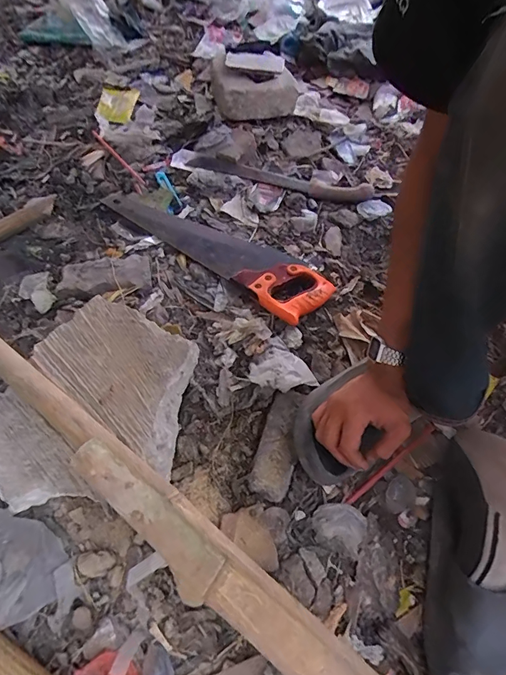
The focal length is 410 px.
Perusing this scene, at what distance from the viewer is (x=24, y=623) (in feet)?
1.682

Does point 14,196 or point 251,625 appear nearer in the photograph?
point 251,625

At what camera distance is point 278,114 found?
0.997m

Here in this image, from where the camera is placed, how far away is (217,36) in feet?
3.924

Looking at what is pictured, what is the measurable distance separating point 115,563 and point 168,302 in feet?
1.309

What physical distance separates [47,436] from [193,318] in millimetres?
283

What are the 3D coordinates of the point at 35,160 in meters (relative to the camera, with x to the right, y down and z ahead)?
(-0.481, -0.391, 0.906)

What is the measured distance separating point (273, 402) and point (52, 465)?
30.7cm

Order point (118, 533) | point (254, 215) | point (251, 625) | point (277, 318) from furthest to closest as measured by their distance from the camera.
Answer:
1. point (254, 215)
2. point (277, 318)
3. point (118, 533)
4. point (251, 625)

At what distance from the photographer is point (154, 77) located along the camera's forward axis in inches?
42.94

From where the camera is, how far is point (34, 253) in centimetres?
77.7

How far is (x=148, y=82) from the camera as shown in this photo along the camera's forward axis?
1.081 metres

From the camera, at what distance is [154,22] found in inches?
47.56

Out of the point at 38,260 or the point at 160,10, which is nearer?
the point at 38,260

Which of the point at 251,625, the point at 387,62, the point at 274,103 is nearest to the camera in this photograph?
the point at 387,62

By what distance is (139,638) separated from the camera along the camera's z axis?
0.504 metres

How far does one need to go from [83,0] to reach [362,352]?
4.422ft

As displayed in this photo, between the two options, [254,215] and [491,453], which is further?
[254,215]

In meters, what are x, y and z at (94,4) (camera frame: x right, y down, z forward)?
(-0.460, -0.966, 1.187)

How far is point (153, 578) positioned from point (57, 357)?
335 mm

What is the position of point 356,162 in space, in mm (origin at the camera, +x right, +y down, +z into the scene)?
(232, -394, 922)

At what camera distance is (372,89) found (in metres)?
1.081

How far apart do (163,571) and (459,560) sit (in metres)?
0.369
